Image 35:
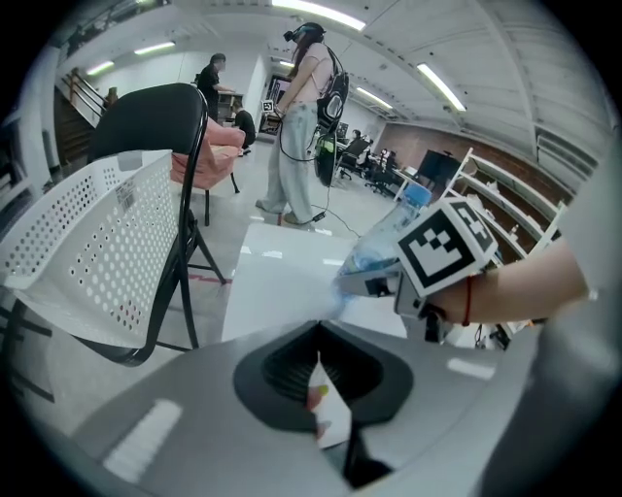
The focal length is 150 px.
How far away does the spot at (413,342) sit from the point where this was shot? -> 0.2 ft
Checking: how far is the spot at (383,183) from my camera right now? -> 12.3 ft
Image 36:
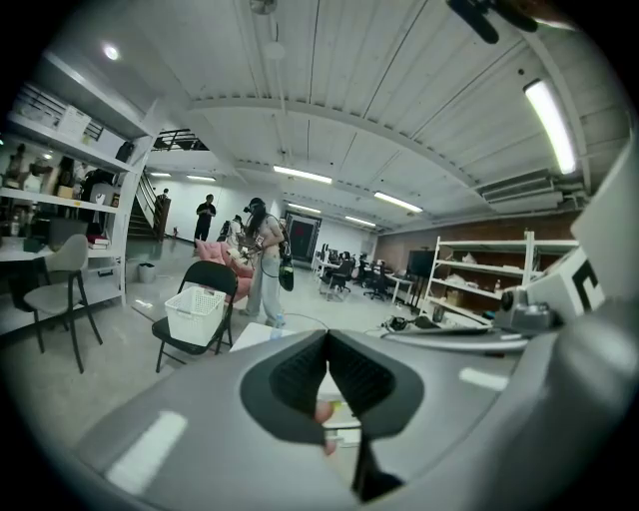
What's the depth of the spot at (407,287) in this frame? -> 14.2 ft
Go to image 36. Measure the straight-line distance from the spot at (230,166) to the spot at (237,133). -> 4.0 ft
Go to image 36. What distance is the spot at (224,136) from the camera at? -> 7.3 ft
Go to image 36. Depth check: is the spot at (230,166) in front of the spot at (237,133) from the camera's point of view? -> no
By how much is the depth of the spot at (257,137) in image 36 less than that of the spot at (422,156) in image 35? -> 3.3 ft
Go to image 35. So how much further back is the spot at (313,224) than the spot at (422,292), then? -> 4.1 ft
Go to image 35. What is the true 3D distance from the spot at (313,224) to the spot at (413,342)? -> 4.3 ft
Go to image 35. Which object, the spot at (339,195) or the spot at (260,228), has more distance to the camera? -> the spot at (339,195)
